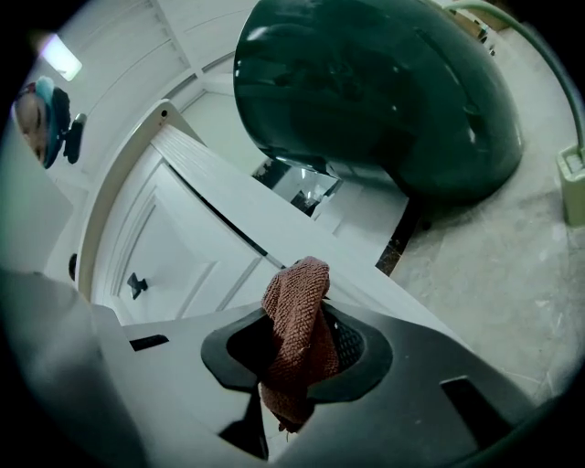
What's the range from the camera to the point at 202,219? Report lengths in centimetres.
13.1cm
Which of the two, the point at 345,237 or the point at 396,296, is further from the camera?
The point at 345,237
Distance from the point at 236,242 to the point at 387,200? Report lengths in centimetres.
70.4cm
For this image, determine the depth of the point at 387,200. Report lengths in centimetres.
59.4cm
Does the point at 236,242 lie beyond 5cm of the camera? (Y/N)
Y
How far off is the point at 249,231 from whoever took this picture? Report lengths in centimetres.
12.7cm
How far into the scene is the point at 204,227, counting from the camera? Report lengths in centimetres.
13.0cm
